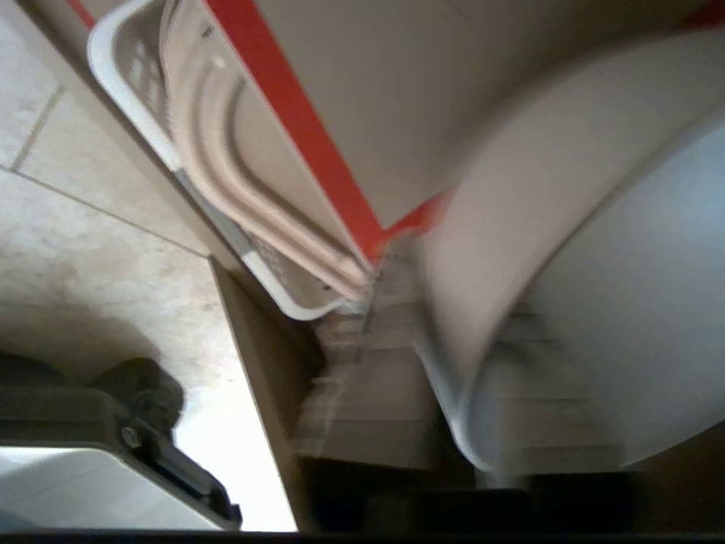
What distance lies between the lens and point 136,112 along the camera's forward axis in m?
0.30

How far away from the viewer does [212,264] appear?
544mm

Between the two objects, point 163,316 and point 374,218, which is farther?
point 163,316

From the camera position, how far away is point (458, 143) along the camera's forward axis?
14.1cm

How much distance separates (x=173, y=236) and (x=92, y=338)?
17.1 centimetres

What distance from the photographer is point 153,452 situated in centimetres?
49.0

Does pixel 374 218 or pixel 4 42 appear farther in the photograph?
pixel 4 42

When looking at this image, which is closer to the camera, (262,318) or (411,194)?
(411,194)

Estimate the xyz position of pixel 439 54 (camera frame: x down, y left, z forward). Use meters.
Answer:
(-0.056, -0.020, 0.127)

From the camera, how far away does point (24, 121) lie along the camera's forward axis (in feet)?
1.71

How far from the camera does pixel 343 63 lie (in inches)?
4.76

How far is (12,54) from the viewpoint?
493mm

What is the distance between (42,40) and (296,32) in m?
0.39

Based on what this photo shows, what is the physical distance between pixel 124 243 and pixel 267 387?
1.093ft

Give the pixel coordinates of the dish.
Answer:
(657, 248)

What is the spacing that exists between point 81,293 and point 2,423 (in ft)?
0.77

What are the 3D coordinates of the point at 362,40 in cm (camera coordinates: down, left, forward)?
(-5.6, 0.0, 12.0)

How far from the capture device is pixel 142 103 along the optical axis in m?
0.30
